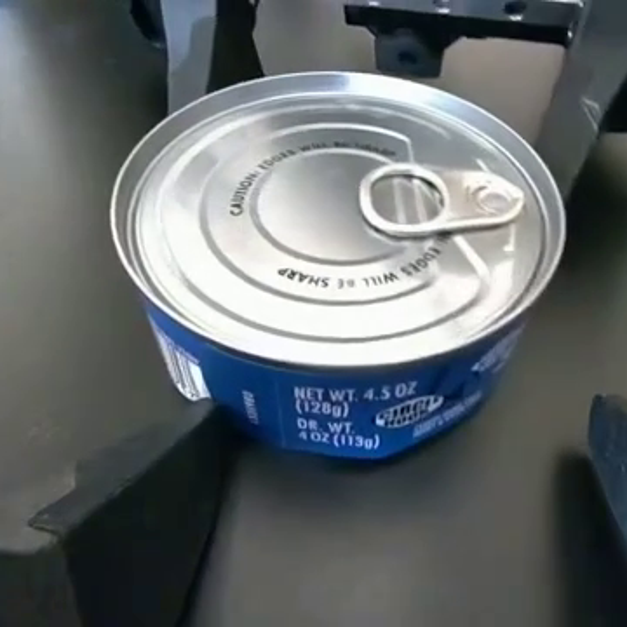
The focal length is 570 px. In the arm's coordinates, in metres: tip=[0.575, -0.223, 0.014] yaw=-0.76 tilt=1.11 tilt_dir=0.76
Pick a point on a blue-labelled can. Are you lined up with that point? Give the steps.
Blue-labelled can: pixel (342, 262)
Going straight down, the gripper lands at: (412, 416)
Gap right in the image ≈ -0.015 m
Gap up in the image ≈ 0.010 m
Image right, in the arm's axes = (cos(yaw), sin(yaw)) = (cos(-0.76), sin(-0.76)) = (0.725, -0.689)
Image up, in the arm's axes = (-sin(yaw), cos(yaw)) = (0.689, 0.725)
Move = gap right × image right + gap up × image up = -0.015 × (0.725, -0.689) + 0.010 × (0.689, 0.725) = (-0.004, 0.018) m
Target = tip + move = (0.575, -0.223) + (-0.004, 0.018) = (0.571, -0.205) m
Distance to move = √((-0.004)² + 0.018²) = 0.018 m
Lined up (within 0.02 m)? 0.018 < 0.02, so yes
